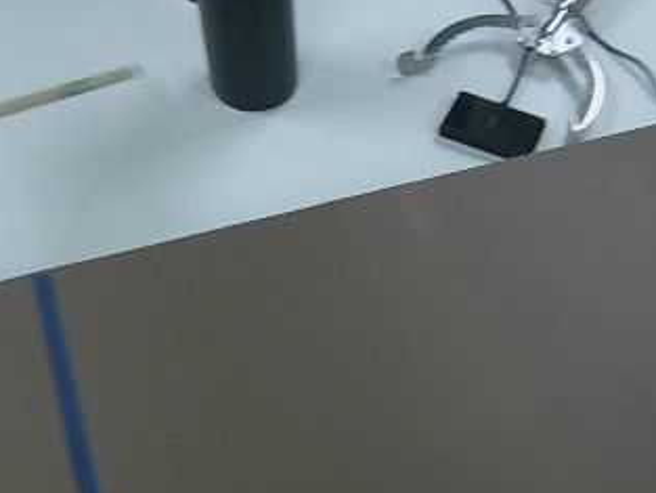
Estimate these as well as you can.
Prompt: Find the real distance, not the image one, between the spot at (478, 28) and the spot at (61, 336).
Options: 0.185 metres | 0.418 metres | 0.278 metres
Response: 0.418 metres

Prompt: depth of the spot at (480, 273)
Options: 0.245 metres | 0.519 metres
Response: 0.519 metres

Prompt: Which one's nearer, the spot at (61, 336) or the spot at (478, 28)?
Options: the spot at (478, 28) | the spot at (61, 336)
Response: the spot at (61, 336)

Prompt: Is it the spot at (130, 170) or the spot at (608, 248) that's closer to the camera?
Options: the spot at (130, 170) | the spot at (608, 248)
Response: the spot at (608, 248)

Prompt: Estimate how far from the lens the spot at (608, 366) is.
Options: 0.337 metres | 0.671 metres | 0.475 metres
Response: 0.475 metres

